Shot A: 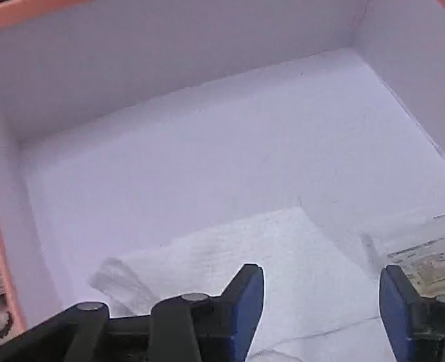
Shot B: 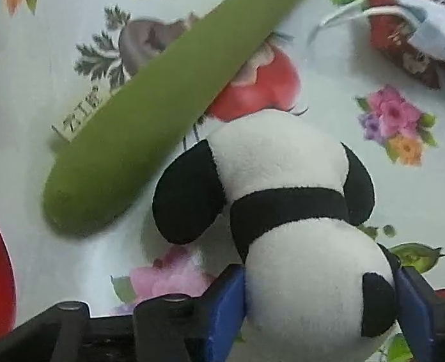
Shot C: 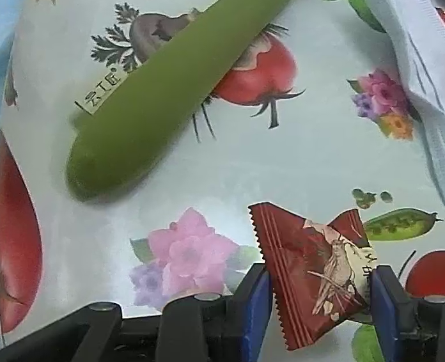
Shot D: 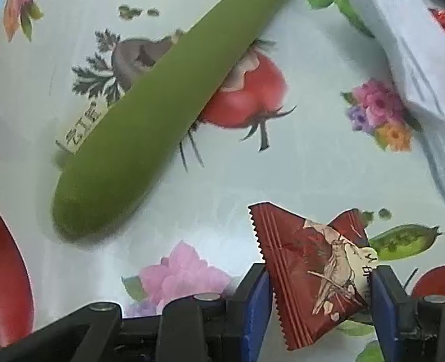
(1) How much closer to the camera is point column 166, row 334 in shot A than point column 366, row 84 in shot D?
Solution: 21.2 centimetres
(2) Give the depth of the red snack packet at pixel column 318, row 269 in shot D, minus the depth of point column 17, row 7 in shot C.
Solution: -10.2 centimetres
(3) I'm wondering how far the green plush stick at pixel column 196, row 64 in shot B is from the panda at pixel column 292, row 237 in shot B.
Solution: 11.4 centimetres
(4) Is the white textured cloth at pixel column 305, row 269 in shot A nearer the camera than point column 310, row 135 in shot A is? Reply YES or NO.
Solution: YES
